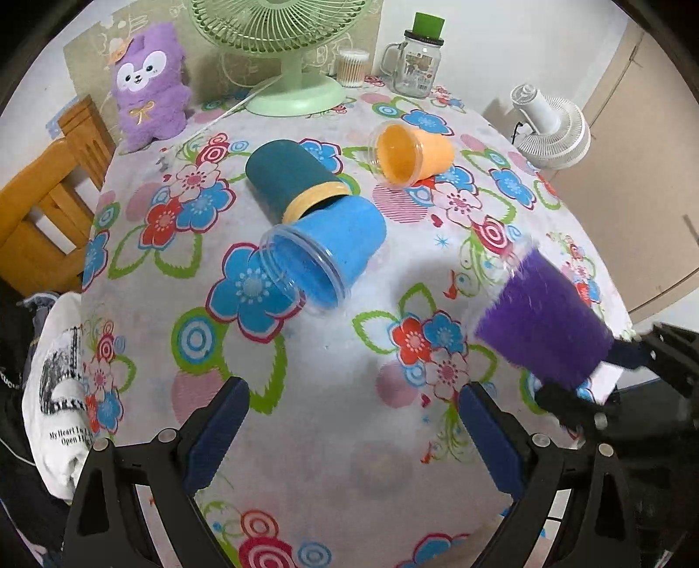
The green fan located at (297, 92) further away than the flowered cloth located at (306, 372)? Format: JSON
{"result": true}

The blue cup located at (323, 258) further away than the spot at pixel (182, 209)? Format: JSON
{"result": false}

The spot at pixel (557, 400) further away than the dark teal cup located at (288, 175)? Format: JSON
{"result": false}

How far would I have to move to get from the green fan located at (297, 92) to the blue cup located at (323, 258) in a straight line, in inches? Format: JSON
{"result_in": 14.4}

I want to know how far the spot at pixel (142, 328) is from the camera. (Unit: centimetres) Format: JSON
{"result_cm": 19.1}

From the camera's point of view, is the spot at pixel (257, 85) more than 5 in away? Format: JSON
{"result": true}

